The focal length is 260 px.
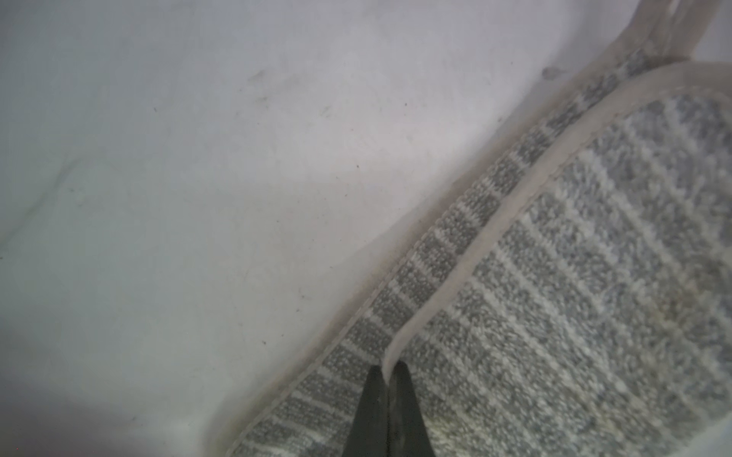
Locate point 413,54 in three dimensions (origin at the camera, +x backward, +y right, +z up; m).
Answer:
(-0.087, 0.014, 0.056)

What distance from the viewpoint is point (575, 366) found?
87 millimetres

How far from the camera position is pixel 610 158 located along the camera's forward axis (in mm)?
80

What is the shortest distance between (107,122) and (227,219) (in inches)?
1.94

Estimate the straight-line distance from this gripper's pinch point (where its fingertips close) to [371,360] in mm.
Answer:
4

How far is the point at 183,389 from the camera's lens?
98mm

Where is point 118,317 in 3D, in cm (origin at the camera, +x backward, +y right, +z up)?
(-9.3, -9.3, -3.1)

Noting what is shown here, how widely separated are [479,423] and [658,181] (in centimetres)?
9.5

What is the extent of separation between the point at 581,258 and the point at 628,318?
0.074ft

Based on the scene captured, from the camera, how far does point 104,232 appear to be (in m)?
0.09

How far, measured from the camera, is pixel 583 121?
82mm

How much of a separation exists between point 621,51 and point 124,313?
0.19 m

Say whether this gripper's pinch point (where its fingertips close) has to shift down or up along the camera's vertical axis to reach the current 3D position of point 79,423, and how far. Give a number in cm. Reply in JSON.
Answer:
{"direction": "down", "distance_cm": 1.9}

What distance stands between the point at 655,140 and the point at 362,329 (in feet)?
0.36

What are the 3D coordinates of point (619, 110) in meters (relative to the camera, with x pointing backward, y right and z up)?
(-0.079, 0.077, 0.034)

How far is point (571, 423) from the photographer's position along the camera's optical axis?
90 mm

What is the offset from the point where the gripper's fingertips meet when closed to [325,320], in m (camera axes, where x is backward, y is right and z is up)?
(-0.003, -0.018, 0.017)

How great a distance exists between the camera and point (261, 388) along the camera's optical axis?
0.10 m

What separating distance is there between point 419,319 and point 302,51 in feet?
0.32

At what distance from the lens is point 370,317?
0.10m

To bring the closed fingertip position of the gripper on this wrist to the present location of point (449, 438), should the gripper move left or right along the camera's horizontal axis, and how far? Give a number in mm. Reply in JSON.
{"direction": "right", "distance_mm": 29}

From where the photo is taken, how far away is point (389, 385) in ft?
0.26
